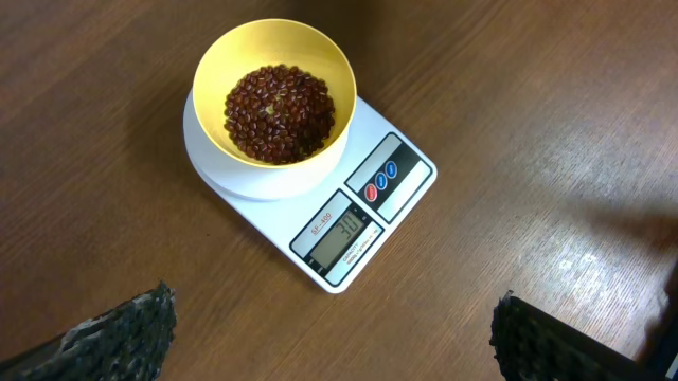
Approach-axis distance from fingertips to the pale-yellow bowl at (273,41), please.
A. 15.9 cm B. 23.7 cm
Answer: B
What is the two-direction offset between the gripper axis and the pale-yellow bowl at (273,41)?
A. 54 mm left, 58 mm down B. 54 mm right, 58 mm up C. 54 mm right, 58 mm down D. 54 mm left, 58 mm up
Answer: D
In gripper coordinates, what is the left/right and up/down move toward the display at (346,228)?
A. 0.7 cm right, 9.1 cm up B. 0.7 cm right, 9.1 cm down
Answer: B
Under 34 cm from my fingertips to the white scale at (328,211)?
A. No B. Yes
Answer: B
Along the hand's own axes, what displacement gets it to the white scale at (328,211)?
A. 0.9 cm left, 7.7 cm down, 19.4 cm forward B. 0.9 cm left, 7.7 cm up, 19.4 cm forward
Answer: A
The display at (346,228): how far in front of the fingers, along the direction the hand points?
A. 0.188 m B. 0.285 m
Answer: A
